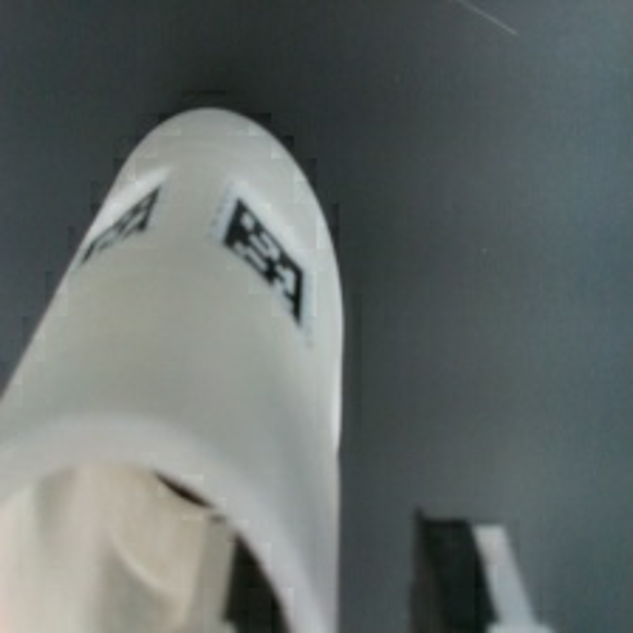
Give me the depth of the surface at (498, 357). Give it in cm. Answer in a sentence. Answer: Seen from the camera, the surface at (498, 357) lies at a depth of 17.3 cm.
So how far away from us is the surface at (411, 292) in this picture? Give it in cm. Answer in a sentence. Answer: The depth of the surface at (411, 292) is 16.6 cm.
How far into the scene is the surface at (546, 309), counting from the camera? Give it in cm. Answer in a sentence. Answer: In camera coordinates, the surface at (546, 309) has a depth of 17.1 cm.
